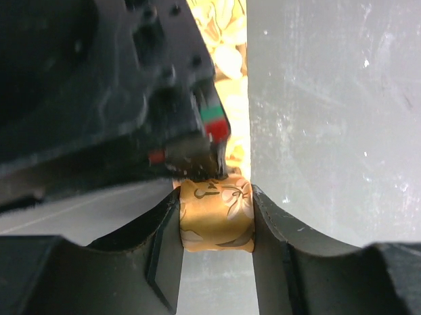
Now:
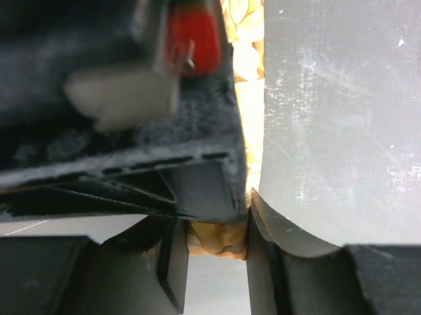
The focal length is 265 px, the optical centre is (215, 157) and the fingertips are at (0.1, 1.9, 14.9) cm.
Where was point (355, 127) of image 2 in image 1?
[332, 135]
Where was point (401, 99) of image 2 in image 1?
[370, 112]
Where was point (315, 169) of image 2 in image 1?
[298, 174]
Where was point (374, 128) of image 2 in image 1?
[349, 137]
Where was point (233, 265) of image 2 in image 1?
[222, 273]
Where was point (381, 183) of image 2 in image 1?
[358, 189]
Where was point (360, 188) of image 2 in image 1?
[339, 193]
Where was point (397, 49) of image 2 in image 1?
[364, 69]
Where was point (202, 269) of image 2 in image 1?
[190, 277]
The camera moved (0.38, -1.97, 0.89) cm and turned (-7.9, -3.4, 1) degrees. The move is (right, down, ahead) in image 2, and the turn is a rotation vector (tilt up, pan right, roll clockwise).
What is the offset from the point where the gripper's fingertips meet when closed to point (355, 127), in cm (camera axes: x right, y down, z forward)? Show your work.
In image 1: (332, 135)
Lens distortion: small
Without the rotation = (332, 135) rotated by (7.9, 3.4, -1) degrees = (353, 94)
Disparity in y = 94 - 127 = -33 px
Pixels from centre = 94 - 157 = -63 px
Depth = (focal length * move down - pixels from centre * move ahead) / disparity = (265 * (-1.97) - (-63) * 0.89) / (-33) = (-522.05 - (-56.07)) / (-33) = -465.98 / (-33) = 14.1 cm
Right of the camera = (x - centre x) * depth / focal length = (355 - 215) * 14.1 / 265 = 7.4 cm
Down from the camera = (y - centre y) * depth / focal length = (127 - 157) * 14.1 / 265 = -1.6 cm
From the fingertips = (right, down, depth) - fingertips = (7.4, -1.6, 14.1) - (0.1, 1.9, 14.9) = (7.3, -3.5, -0.8) cm
Would closing now pinch that exact spot? no
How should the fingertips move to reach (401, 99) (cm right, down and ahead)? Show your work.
In image 1: (370, 112)
Lens distortion: small
Without the rotation = (370, 112) rotated by (7.9, 3.4, -1) degrees = (397, 68)
Disparity in y = 68 - 99 = -31 px
Pixels from centre = 68 - 157 = -89 px
Depth = (focal length * move down - pixels from centre * move ahead) / disparity = (265 * (-1.97) - (-89) * 0.89) / (-31) = (-522.05 - (-79.21)) / (-31) = -442.84 / (-31) = 14.3 cm
Right of the camera ≈ 10.2 cm
Down from the camera ≈ -3.2 cm
From the fingertips = (right, down, depth) - fingertips = (10.2, -3.2, 14.3) - (0.1, 1.9, 14.9) = (10.1, -5.1, -0.6) cm
Would closing now pinch that exact spot? no
